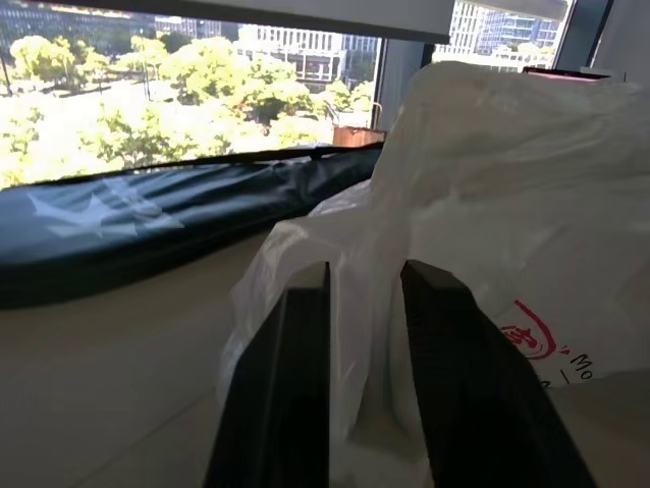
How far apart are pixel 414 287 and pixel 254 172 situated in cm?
47.6

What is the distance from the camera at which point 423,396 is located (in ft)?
0.264

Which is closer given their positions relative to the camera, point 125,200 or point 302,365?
point 302,365

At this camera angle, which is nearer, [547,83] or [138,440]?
[547,83]

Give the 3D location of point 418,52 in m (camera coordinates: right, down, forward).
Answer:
(0.211, -0.436, 0.918)

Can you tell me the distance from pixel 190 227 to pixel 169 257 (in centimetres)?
3.9

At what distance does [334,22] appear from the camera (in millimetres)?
751

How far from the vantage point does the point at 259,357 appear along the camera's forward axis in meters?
0.067

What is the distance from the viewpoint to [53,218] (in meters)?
0.394

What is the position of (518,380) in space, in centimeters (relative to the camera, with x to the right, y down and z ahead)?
(3.1, 2.2, 6.4)

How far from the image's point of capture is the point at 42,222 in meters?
0.385

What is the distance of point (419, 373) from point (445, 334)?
0.047 ft

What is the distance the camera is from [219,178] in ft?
1.675

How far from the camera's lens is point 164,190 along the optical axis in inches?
18.55

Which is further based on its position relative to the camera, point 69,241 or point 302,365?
point 69,241

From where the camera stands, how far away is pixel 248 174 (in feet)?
1.746
